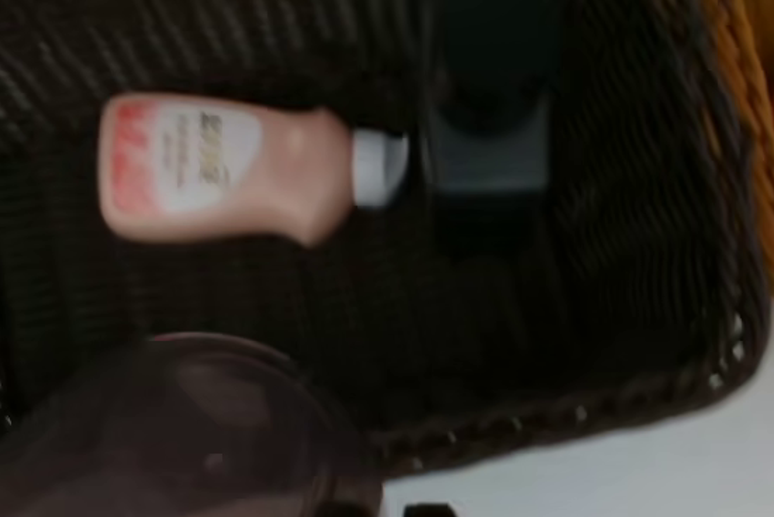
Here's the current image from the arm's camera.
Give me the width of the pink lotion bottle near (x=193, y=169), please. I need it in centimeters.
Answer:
Roughly 5 centimeters
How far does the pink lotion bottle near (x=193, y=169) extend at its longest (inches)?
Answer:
Roughly 4 inches
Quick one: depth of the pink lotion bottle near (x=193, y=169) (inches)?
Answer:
Roughly 12 inches
